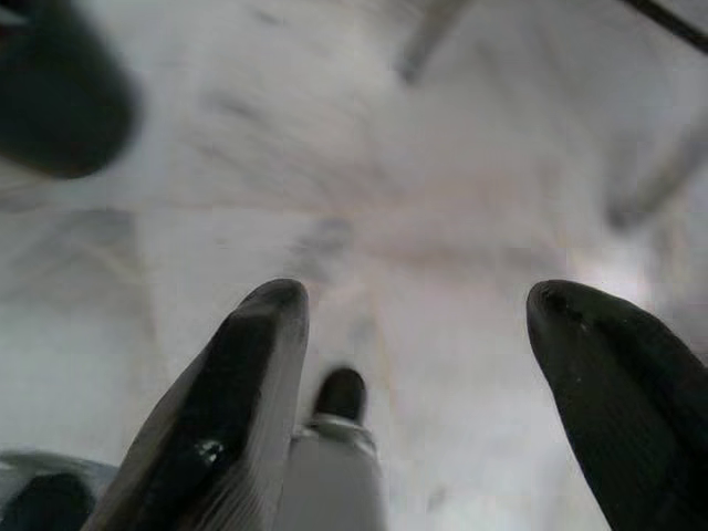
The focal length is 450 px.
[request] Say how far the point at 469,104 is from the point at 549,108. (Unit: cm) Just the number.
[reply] 14.8
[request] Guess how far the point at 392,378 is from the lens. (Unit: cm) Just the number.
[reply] 63.6
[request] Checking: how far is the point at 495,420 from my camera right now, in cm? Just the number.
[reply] 62.8
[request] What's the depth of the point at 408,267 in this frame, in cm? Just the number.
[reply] 65.4
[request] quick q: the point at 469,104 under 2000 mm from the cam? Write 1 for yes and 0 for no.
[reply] 1
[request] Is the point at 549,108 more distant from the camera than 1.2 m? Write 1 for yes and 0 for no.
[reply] 0
